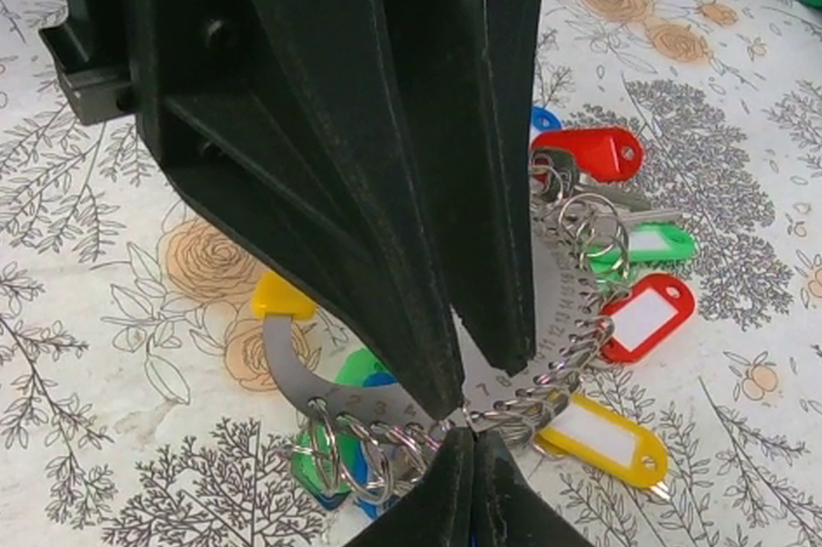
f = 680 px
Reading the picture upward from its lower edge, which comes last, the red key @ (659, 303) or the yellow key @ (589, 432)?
the red key
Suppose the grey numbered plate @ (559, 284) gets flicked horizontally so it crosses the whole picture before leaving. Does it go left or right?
left
